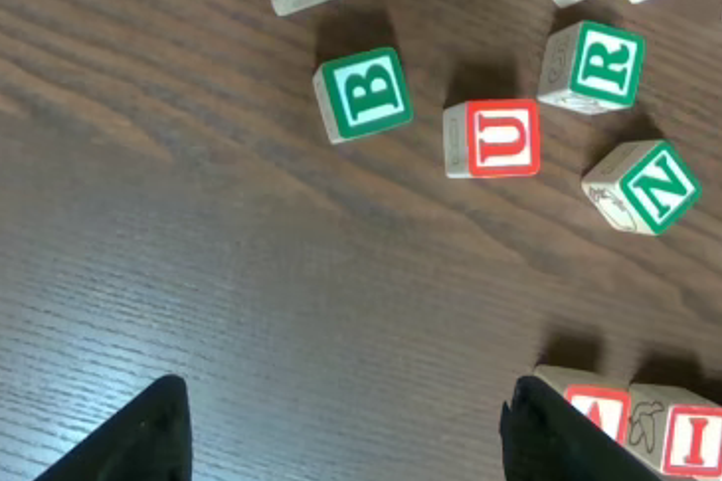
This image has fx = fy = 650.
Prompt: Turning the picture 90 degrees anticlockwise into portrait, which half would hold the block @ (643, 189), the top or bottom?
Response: top

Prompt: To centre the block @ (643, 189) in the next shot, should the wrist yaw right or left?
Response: right

